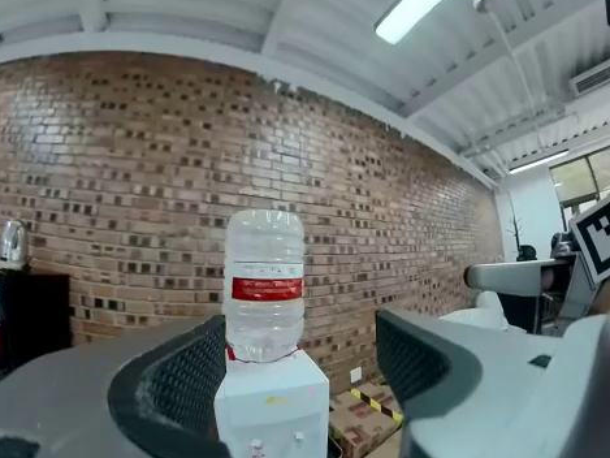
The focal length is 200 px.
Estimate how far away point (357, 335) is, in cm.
113.9
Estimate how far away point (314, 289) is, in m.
1.07
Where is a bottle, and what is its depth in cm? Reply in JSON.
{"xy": [263, 309], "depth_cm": 46.1}
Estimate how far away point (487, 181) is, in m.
3.26
